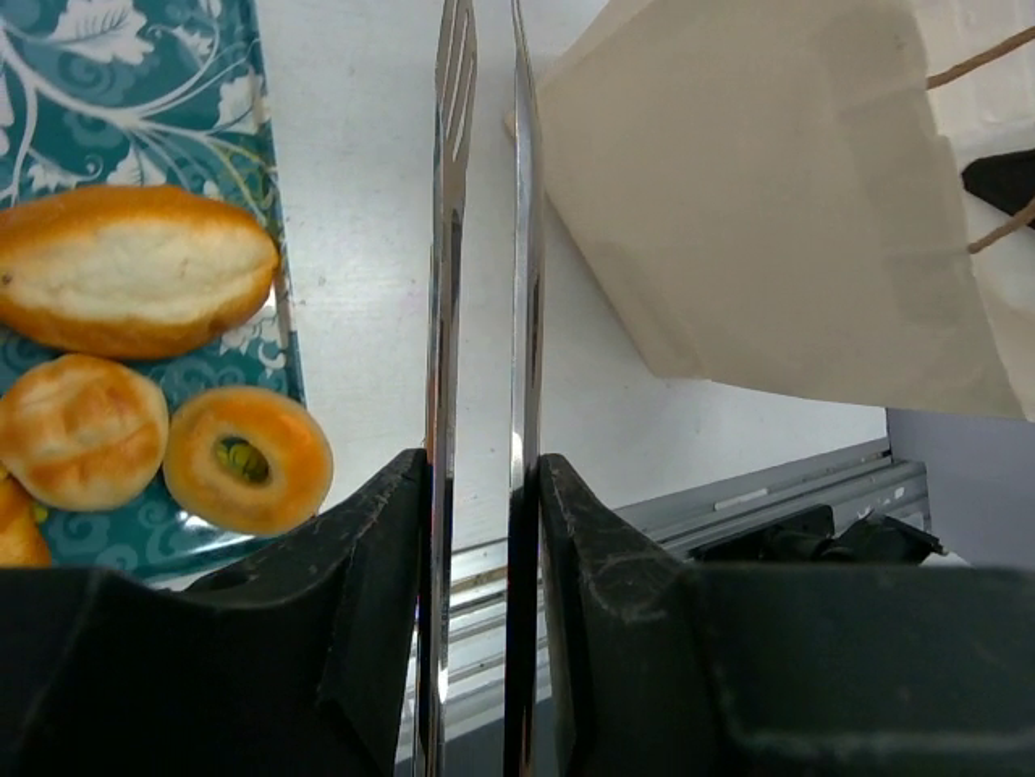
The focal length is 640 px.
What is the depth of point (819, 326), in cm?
34.4
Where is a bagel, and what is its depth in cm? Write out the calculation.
Pixel: (249, 462)
Opposite edges: (166, 446), (332, 474)
Span in the image = sqrt((332 - 166)^2 + (474 - 446)^2) = 168 px
Real span ≈ 9.2 cm
Distance from the camera = focal length * real span / span in the image = 640 * 9.2 / 168 = 35.0 cm
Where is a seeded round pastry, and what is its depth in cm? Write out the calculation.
Pixel: (84, 421)
Opposite edges: (84, 356), (84, 510)
Span in the image = 510 - 356 = 154 px
Real span ≈ 7.8 cm
Distance from the camera = focal length * real span / span in the image = 640 * 7.8 / 154 = 32.4 cm
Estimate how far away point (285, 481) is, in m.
0.37
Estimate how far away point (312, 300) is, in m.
0.43
